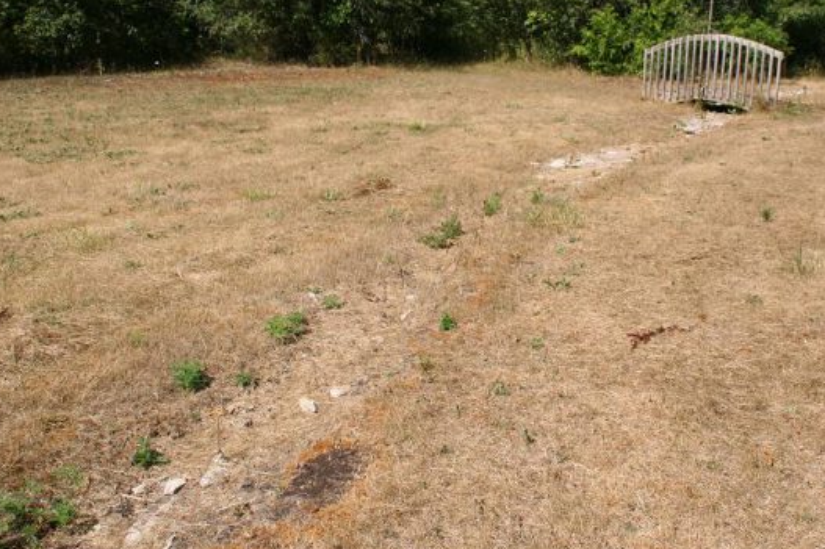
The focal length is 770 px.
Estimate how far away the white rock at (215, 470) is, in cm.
329.5
